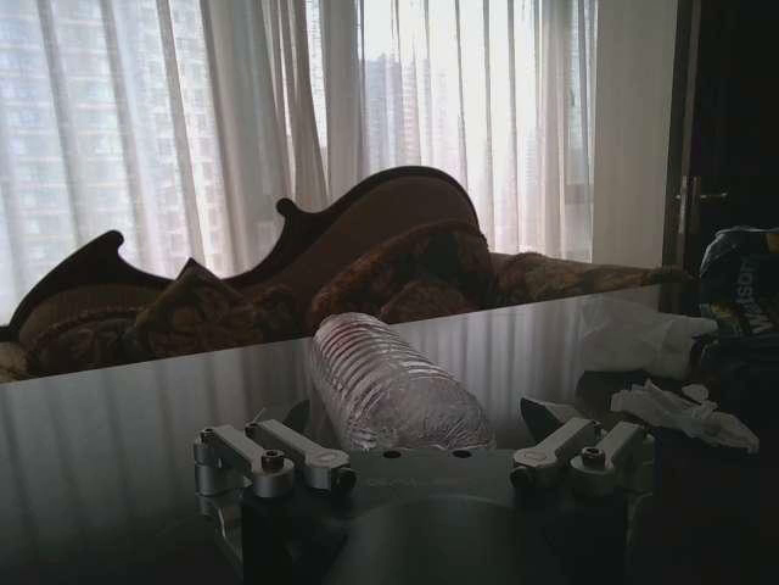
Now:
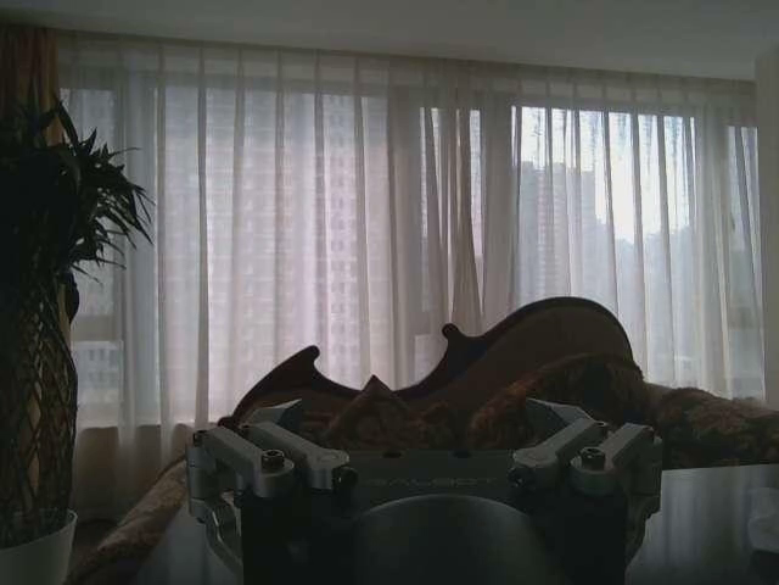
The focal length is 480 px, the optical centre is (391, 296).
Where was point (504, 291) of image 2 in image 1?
[352, 167]
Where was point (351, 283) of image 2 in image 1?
[172, 162]
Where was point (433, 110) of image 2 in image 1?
out of view
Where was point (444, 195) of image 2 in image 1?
[277, 52]
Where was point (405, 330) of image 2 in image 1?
[243, 215]
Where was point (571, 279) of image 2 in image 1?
[421, 155]
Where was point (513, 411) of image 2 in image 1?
[356, 287]
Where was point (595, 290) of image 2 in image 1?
[444, 165]
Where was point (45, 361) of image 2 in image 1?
out of view
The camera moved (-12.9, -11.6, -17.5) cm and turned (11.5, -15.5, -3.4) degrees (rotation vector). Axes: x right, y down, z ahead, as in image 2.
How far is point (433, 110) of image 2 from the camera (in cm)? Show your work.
Match in image 1: out of view, so can't triangulate
Estimated depth ≈ 256.4 cm
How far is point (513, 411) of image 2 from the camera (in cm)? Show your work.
Match in image 1: (356, 287)
Lens distortion: small
Corrected for the turn = (356, 287) rotated by (-11.5, 15.5, 3.4) degrees = (486, 387)
Disparity in x = 486 - 513 = -27 px
Pixels from centre = 486 - 391 = 95 px
Depth = (focal length * move right - pixels from centre * move ahead) / disparity = (480 * (-12.9) - 95 * (-17.5)) / (-27) = (-6192 - (-1662.5)) / (-27) = -4529.5 / (-27) = 167.8 cm
